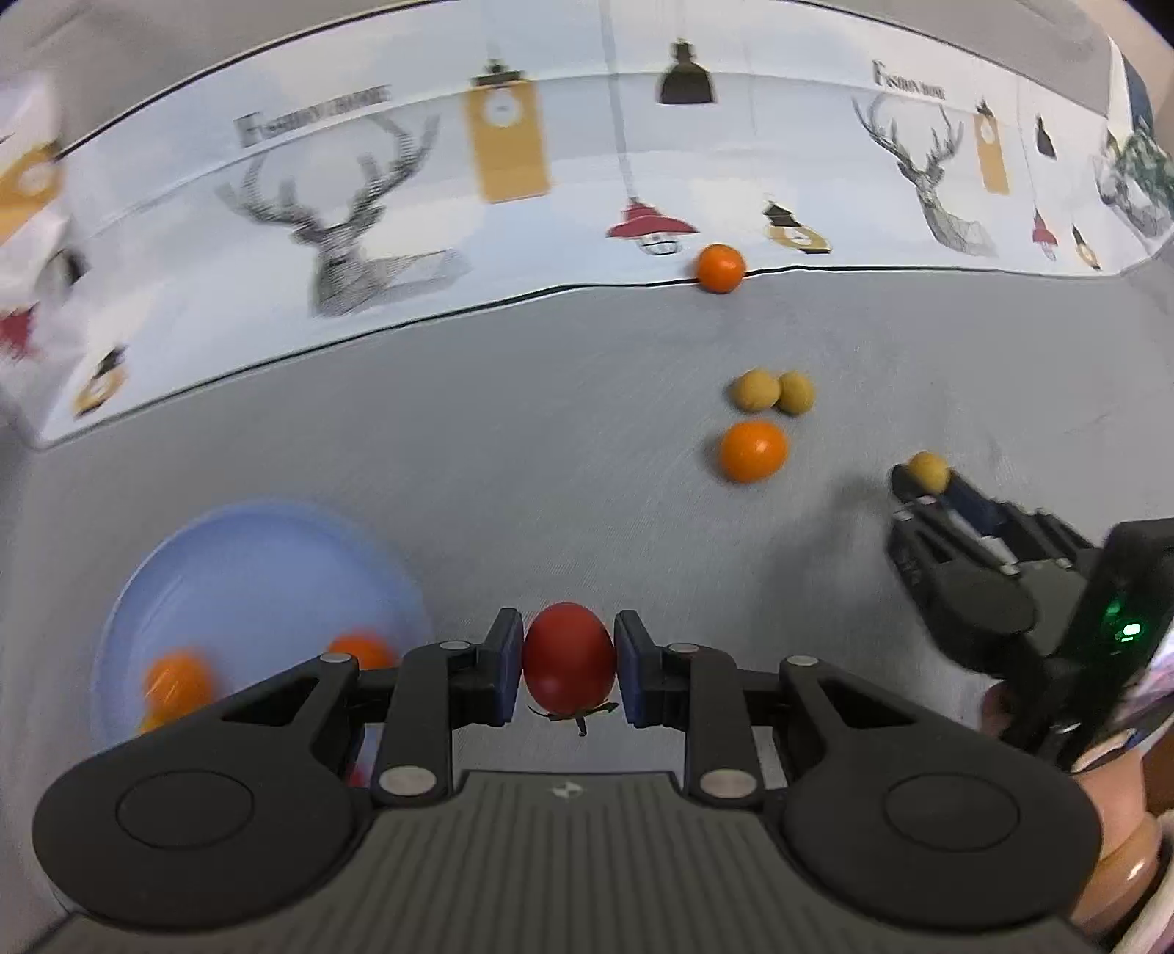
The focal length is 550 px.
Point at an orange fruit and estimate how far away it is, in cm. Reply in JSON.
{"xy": [752, 452], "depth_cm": 28.3}
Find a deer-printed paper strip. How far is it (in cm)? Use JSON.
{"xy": [955, 233], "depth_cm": 45.5}
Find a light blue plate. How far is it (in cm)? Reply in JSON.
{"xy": [254, 584], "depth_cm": 24.7}
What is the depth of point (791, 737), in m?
0.08
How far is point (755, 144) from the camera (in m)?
0.42
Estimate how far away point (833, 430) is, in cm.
31.9
